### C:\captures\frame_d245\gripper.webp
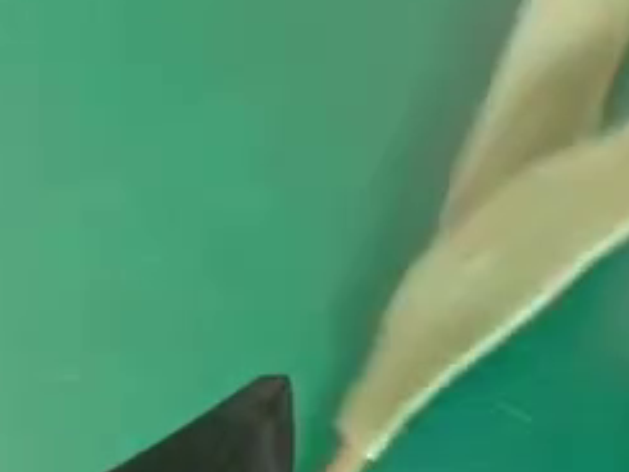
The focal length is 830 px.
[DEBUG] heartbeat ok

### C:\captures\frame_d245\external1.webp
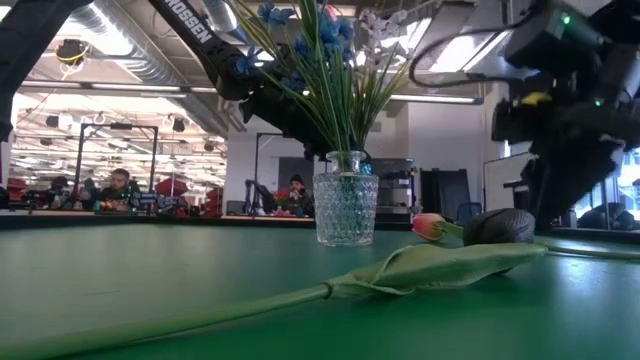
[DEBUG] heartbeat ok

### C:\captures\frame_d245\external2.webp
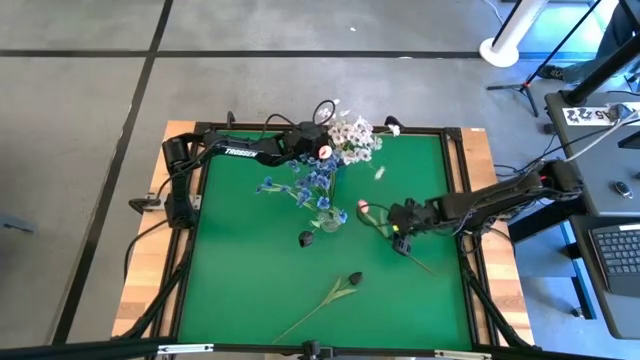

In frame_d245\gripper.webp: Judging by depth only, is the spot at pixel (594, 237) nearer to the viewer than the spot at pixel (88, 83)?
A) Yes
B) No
A
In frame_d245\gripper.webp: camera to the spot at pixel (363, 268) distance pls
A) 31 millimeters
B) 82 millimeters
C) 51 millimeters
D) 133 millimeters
D
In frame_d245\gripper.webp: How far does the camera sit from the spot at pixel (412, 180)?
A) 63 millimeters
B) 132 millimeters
B
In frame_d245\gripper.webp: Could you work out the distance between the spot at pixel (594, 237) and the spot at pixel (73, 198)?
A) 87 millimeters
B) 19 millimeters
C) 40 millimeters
A
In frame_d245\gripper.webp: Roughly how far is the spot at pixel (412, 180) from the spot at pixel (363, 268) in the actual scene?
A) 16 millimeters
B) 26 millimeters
A
